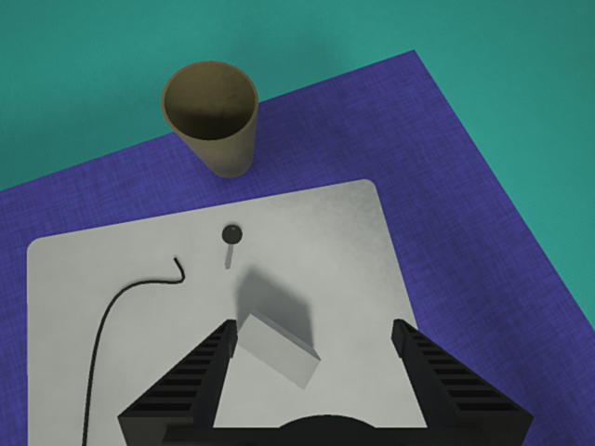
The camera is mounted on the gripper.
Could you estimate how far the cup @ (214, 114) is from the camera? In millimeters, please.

318 mm

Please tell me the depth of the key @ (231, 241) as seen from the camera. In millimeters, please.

324 mm

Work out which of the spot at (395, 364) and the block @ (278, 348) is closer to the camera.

the block @ (278, 348)

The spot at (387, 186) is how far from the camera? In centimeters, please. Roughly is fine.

36 cm

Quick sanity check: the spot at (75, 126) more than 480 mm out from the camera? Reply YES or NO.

YES

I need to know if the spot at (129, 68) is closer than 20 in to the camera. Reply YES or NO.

NO

